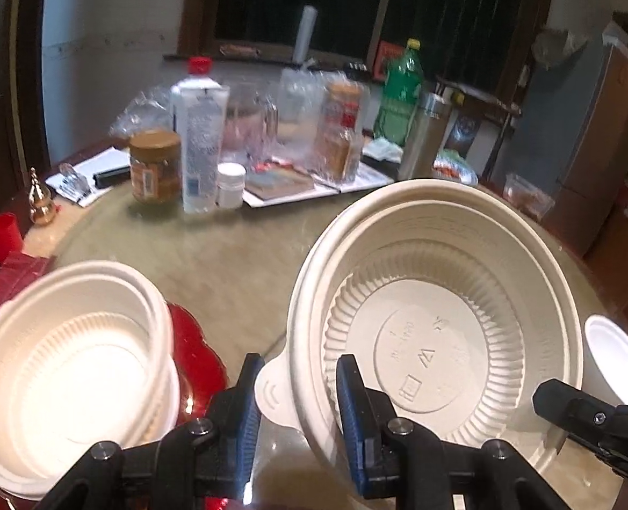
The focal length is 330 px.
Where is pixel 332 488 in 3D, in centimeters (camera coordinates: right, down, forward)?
(1.5, 16.8, 19.6)

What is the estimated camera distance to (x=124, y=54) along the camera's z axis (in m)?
1.178

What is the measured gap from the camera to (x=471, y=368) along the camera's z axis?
0.484ft

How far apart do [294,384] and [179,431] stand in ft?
0.121

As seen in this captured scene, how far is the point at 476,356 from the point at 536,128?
1.820 m

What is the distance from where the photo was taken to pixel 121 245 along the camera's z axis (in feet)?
1.155

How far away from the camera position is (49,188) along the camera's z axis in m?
0.415

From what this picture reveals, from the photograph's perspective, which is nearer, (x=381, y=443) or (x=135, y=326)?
(x=381, y=443)

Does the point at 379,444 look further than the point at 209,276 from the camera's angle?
No

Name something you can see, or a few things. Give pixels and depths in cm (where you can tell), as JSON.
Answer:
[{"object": "peanut butter jar", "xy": [155, 166], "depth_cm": 35.6}, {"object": "clear bottle", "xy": [198, 136]}, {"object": "green bottle", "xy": [399, 90], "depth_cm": 80.8}, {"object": "bench", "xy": [208, 262], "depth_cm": 36.2}]

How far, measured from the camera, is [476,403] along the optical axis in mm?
139

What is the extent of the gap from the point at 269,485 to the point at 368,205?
0.648 ft

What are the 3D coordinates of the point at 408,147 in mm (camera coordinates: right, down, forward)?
(177, -201, 580)

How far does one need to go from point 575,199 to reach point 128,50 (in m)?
2.298

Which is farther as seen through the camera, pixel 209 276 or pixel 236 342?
pixel 209 276

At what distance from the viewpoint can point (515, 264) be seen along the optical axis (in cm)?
14.9

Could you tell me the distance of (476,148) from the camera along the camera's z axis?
1436 millimetres

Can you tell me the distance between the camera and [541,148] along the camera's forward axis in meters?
1.355
